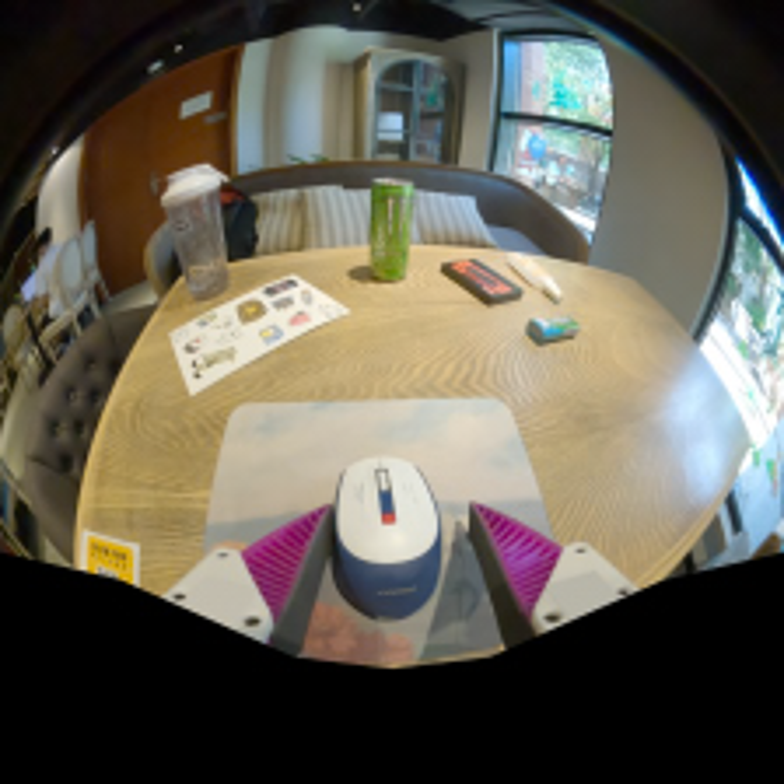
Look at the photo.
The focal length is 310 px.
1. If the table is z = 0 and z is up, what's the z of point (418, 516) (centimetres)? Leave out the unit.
4.2
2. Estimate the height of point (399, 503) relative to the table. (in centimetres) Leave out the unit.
4.1
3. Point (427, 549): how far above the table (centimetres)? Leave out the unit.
4.3
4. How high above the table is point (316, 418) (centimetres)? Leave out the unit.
0.0
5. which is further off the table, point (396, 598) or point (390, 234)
point (390, 234)
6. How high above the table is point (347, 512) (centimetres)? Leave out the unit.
3.9
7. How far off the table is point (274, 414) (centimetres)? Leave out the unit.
0.0
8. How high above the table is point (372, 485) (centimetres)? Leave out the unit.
3.7
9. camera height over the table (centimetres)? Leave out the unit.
21.1
